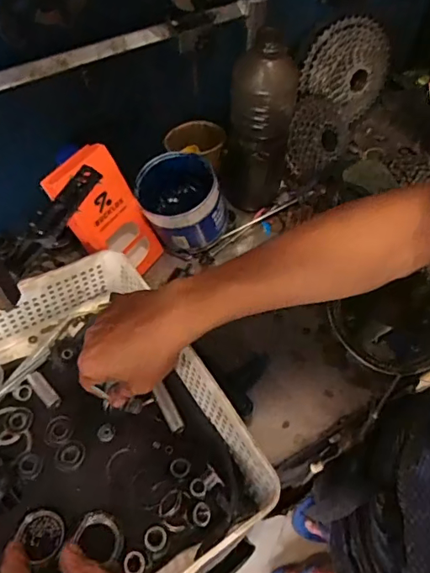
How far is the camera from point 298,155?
663 mm

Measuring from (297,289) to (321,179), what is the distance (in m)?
0.35

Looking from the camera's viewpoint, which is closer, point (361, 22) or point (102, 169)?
point (102, 169)

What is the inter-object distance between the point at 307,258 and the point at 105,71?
301mm

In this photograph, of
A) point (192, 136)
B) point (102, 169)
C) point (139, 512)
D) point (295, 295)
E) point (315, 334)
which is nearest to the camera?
point (295, 295)

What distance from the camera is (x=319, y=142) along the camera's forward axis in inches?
26.09

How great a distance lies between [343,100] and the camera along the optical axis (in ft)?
2.25

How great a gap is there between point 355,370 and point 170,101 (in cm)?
39.0

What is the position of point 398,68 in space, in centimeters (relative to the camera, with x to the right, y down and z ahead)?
(30.8, -36.7, 76.4)

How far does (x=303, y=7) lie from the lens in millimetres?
601

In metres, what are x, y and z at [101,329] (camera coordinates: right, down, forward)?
(-0.100, 0.036, 0.440)

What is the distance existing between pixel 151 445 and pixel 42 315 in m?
0.20

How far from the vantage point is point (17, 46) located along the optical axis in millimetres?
441

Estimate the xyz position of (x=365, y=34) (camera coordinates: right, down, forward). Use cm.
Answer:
(21.9, -36.8, 65.8)

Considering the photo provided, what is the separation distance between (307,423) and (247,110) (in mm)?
356

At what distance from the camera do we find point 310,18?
2.045ft

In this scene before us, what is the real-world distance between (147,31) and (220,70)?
3.87 inches

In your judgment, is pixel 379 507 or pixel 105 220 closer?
pixel 379 507

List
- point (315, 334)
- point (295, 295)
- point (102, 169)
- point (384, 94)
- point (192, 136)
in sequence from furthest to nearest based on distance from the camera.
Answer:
point (384, 94) → point (192, 136) → point (315, 334) → point (102, 169) → point (295, 295)

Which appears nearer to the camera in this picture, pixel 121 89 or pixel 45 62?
pixel 45 62

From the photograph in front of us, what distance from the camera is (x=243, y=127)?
54.4cm

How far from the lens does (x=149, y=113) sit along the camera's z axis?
0.57 meters

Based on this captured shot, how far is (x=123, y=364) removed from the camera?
0.43 m
